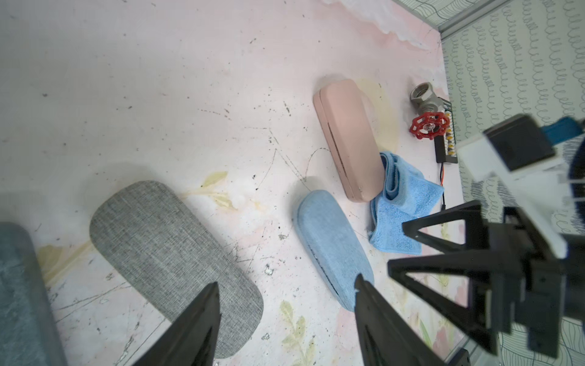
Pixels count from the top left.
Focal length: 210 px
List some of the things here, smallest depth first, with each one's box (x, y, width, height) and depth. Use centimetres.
- blue cloth: [293, 190, 81, 122]; 23.4 cm
- pink glasses case: [314, 79, 71, 123]; 28.0 cm
- blue cloth: [369, 152, 75, 102]; 31.4 cm
- metal valve with red handle: [409, 112, 41, 28]; 39.7 cm

